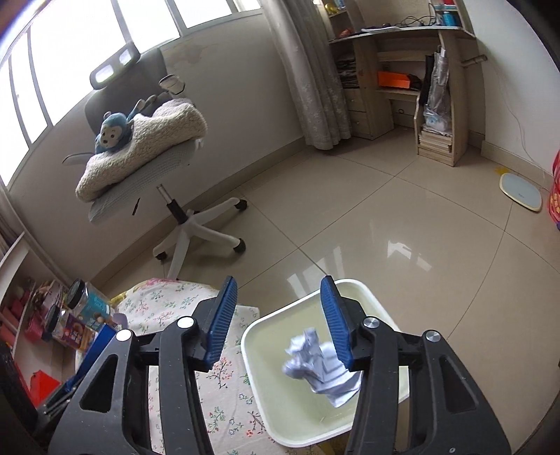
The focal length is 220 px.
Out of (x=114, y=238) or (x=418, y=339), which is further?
(x=114, y=238)

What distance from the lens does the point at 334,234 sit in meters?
0.81

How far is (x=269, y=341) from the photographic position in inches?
13.19

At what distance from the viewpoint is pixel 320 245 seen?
788 millimetres

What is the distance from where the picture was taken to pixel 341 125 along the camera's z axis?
1.23 m

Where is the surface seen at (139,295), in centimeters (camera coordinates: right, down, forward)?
(-39.6, 18.7, 49.5)

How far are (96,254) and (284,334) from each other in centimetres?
146.9

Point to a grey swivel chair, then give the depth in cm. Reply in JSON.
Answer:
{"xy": [170, 202], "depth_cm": 87.4}

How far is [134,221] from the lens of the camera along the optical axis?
116.5 centimetres

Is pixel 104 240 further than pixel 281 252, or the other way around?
pixel 104 240

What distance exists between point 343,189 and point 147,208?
1.16 metres

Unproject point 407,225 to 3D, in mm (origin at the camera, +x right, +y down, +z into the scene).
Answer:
(471, -12, 702)

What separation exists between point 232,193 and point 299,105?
699 mm

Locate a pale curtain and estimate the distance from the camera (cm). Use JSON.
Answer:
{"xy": [315, 77], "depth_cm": 99.7}

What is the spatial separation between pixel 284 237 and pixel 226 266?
0.27m

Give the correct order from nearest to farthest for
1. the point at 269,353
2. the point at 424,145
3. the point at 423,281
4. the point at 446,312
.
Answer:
1. the point at 269,353
2. the point at 446,312
3. the point at 423,281
4. the point at 424,145

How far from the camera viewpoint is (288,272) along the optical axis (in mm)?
749

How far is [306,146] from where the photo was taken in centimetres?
148.5

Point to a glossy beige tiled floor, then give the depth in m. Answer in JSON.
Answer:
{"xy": [402, 224], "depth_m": 0.713}

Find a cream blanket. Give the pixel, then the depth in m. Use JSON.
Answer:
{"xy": [147, 147], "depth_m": 0.511}

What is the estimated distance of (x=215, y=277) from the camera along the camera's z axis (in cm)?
84.7
